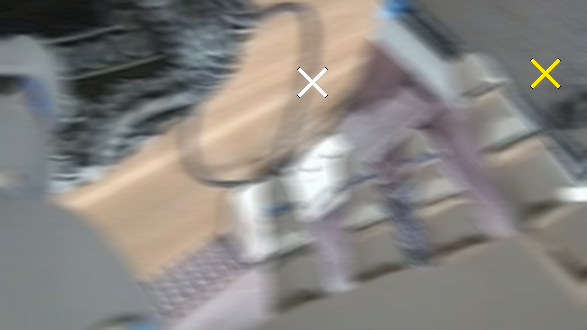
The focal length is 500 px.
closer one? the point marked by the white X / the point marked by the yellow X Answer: point marked by the white X
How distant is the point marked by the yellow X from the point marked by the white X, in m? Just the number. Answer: 1.175
